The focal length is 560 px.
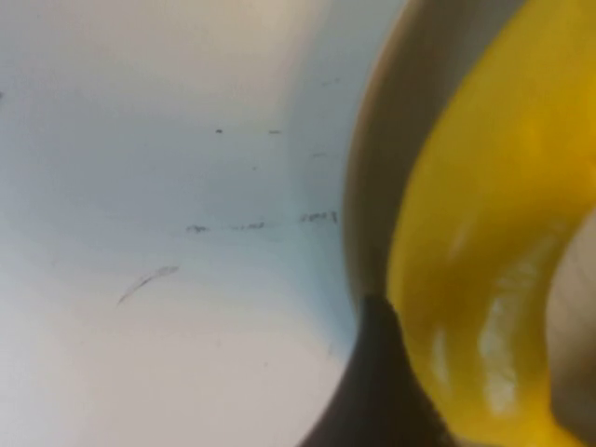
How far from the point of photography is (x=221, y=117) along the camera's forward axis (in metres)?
0.161

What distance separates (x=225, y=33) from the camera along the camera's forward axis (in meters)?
0.154

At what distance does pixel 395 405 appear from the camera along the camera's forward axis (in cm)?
7.5

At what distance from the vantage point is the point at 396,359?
88 millimetres

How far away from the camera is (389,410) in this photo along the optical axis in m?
0.073

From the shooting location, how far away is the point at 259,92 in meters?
0.157

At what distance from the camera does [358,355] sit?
0.296 ft
